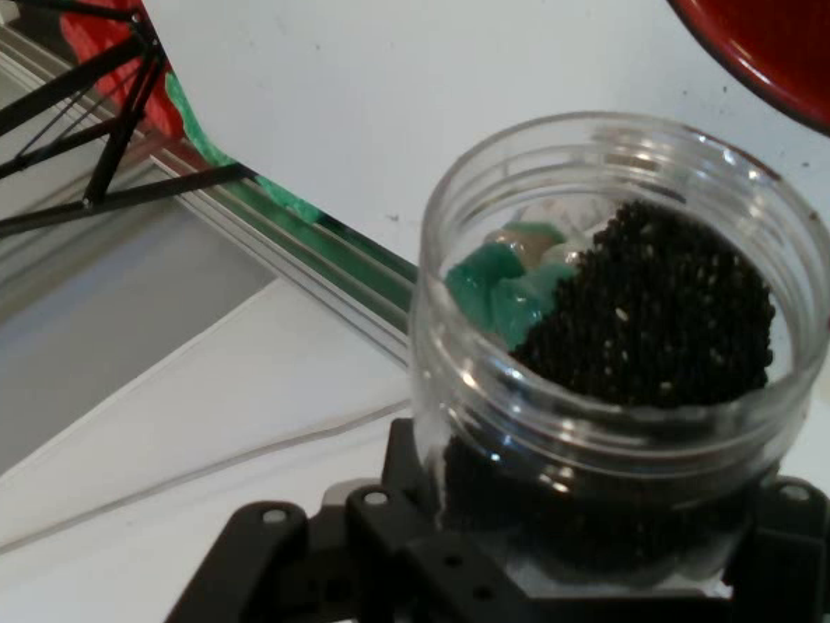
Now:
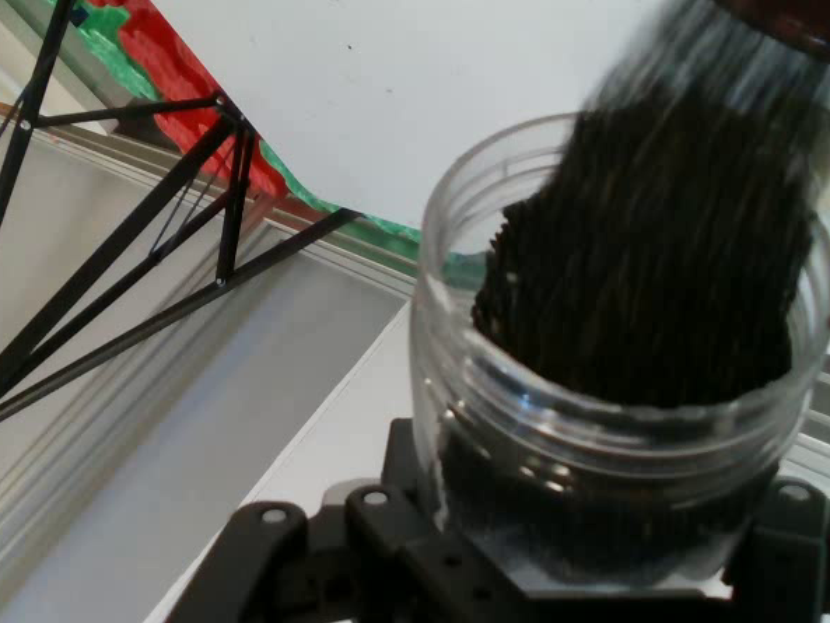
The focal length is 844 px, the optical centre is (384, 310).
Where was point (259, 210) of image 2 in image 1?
[147, 147]
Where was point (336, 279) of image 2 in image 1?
[211, 237]
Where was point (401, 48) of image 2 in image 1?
[341, 7]
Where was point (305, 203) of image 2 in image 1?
[198, 152]
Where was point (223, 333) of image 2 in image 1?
[75, 263]
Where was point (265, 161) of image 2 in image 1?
[167, 97]
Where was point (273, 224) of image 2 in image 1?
[158, 164]
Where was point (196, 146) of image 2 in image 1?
[94, 59]
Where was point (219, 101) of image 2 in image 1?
[134, 18]
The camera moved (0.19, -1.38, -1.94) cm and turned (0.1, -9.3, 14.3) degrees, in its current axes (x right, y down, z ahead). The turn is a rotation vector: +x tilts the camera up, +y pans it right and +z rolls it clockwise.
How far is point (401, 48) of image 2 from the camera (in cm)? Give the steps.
Same point in image 1: (341, 7)
Lens distortion: small
Without the rotation = (341, 7) rotated by (-0.1, 9.3, -14.3) degrees = (404, 12)
Parallax in y = 12 - 48 = -36 px
Pixels from centre = 12 - 310 = -298 px
Depth = (focal length × move down - pixels from centre × move ahead) / parallax = (844 × (-1.38) - (-298) × (-1.94)) / (-36) = (-1164.72 - 578.12) / (-36) = -1742.84 / (-36) = 48.4 cm
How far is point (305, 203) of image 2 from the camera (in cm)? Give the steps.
Same point in image 1: (198, 152)
Lens distortion: small
Without the rotation = (198, 152) rotated by (-0.1, 9.3, -14.3) degrees = (305, 190)
Parallax in y = 190 - 203 = -13 px
Pixels from centre = 190 - 310 = -120 px
Depth = (focal length × move down - pixels from centre × move ahead) / parallax = (844 × (-1.38) - (-120) × (-1.94)) / (-13) = (-1164.72 - 232.8) / (-13) = -1397.52 / (-13) = 107.5 cm
